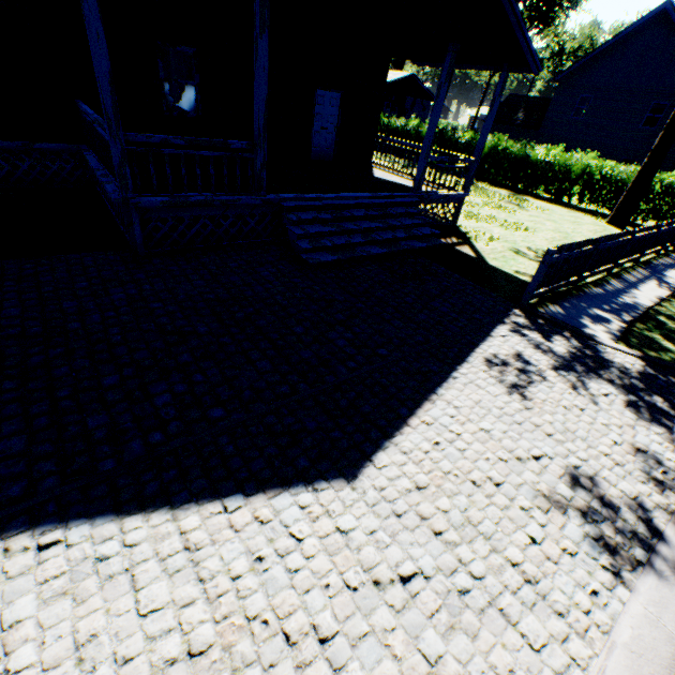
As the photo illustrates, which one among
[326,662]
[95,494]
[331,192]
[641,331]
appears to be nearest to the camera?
[326,662]

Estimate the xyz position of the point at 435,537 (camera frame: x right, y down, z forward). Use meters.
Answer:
(0.83, 1.70, 2.93)

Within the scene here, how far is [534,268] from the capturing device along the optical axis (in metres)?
9.39

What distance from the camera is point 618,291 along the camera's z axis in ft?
28.0

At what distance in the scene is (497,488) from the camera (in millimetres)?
3416

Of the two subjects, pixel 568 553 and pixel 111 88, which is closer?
pixel 568 553

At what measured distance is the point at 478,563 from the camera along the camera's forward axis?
282 centimetres

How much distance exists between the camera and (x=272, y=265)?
7107 millimetres

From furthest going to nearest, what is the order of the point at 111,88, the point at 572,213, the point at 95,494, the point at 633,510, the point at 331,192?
the point at 572,213
the point at 331,192
the point at 111,88
the point at 633,510
the point at 95,494

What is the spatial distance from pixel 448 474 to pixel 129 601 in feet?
9.22

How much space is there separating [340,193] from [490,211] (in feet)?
28.9

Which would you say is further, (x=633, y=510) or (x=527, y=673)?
(x=633, y=510)

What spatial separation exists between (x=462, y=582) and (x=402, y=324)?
3.88 meters

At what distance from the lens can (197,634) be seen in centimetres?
221

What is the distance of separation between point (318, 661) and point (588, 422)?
4175mm

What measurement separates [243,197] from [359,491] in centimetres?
617

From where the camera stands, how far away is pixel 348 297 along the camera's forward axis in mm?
6431

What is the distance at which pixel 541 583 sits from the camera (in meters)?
2.77

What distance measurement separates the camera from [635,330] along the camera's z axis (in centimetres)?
684

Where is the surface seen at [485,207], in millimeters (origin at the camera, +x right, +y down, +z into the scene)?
(6659, -5853, 15380)

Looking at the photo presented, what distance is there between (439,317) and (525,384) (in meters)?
1.90

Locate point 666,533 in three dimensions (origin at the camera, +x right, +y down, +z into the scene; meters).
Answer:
(3.20, 1.90, 3.34)

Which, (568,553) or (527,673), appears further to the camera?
(568,553)
